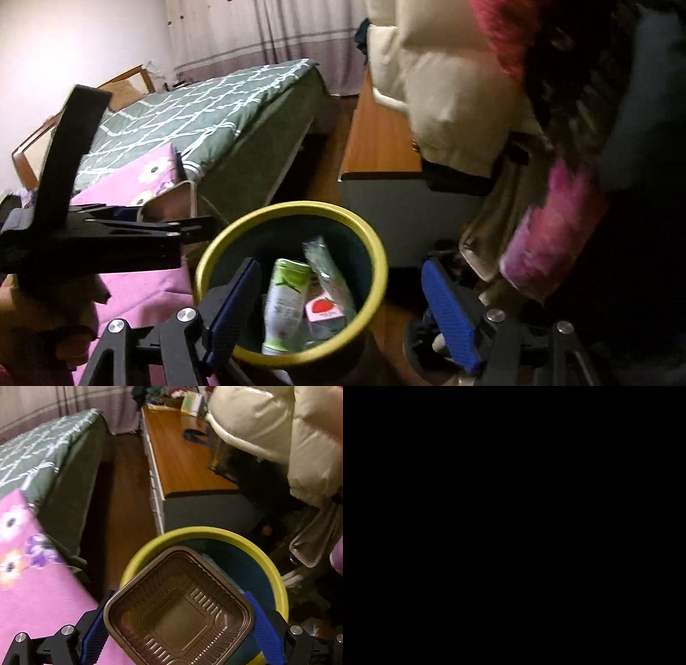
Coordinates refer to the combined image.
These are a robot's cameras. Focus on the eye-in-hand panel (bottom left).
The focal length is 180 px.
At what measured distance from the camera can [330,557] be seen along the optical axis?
229mm

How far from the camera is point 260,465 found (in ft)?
1.122

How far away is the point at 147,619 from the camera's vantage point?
90 millimetres

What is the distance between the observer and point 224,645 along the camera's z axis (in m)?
0.077

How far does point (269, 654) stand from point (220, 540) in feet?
0.773

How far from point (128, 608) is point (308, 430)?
0.946 ft

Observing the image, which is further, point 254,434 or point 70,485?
point 70,485

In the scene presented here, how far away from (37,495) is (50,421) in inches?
67.39

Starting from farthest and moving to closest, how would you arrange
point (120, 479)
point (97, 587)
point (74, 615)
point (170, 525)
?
1. point (120, 479)
2. point (97, 587)
3. point (170, 525)
4. point (74, 615)

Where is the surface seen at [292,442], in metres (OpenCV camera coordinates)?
(0.172, -0.127, 0.201)

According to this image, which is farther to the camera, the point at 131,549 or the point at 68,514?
the point at 131,549

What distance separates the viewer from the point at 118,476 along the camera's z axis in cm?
170.6

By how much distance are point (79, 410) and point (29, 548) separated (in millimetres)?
2741

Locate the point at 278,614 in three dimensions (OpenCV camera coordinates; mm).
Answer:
(56, 45, 74)

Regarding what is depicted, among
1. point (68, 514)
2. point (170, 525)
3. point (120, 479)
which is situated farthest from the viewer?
point (120, 479)

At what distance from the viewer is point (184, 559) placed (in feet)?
0.341

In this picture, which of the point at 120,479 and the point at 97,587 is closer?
the point at 97,587

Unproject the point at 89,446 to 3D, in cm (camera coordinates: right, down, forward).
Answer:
(-61.0, -60.6, 117.1)

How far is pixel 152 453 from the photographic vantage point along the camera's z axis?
790 millimetres

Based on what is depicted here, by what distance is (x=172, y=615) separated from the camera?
0.092 meters

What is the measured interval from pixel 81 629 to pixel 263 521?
0.611 m

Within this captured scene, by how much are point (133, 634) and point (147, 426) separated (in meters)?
1.208

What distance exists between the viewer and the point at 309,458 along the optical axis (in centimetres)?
18.6
